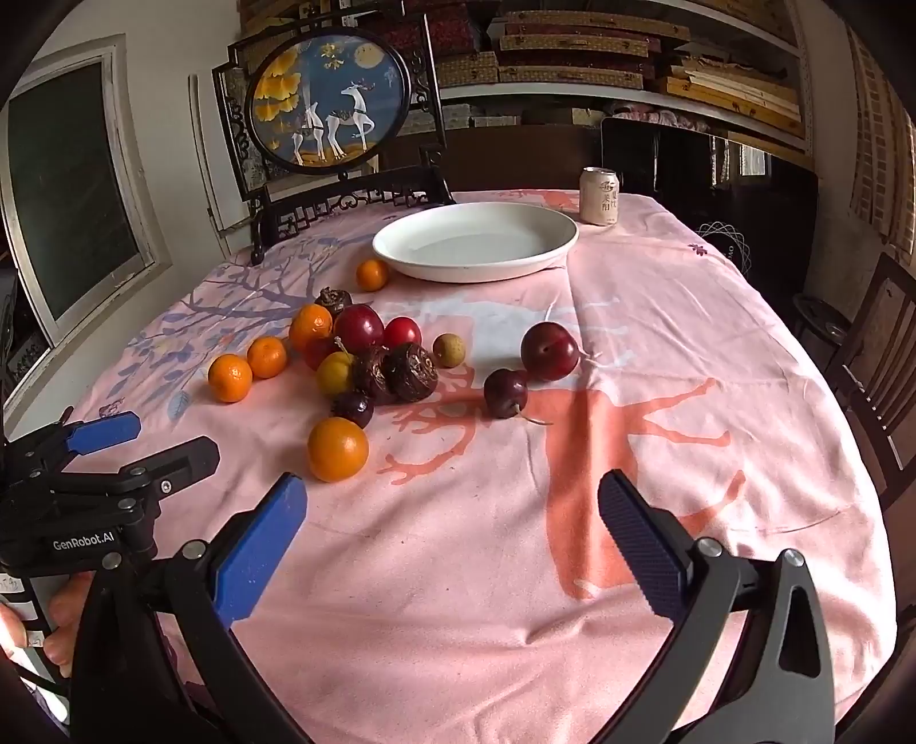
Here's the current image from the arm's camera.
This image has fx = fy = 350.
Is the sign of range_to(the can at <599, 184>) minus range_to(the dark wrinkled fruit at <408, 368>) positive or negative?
positive

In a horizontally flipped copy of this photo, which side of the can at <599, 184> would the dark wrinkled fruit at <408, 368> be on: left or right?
right

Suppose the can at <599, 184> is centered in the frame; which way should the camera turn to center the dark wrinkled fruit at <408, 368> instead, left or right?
left

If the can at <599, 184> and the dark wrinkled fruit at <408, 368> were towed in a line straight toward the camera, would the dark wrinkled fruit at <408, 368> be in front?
yes

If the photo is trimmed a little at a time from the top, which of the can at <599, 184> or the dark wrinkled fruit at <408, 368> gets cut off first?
the can

